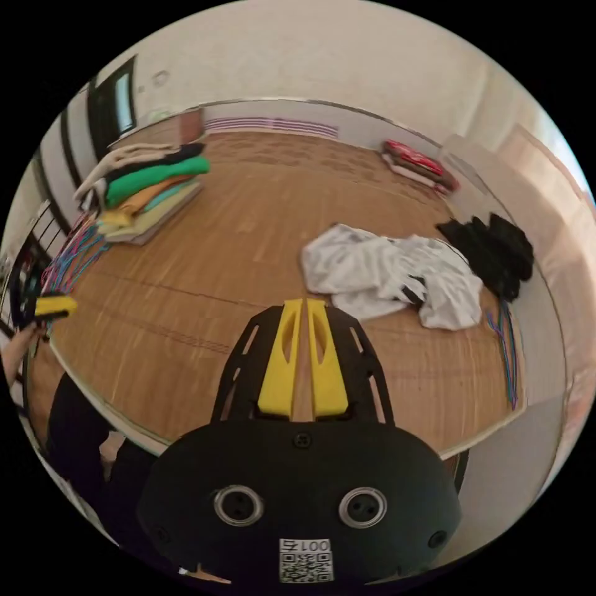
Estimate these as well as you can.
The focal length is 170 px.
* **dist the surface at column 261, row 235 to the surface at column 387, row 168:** 1212 mm
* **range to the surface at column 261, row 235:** 439 mm
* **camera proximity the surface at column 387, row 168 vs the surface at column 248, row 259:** the surface at column 248, row 259
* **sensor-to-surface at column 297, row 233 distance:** 459 mm
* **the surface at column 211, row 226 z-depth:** 438 mm
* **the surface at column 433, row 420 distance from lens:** 255 mm
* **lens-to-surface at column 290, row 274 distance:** 388 mm
